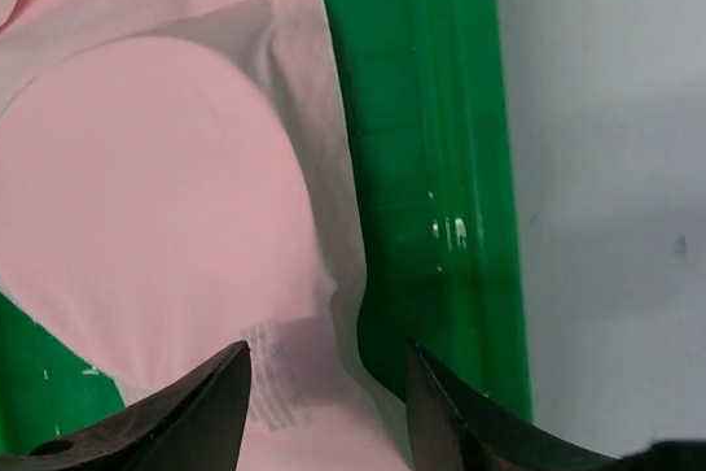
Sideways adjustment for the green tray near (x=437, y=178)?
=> 4.0 cm right.
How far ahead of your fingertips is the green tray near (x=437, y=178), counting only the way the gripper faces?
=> 7.2 cm.
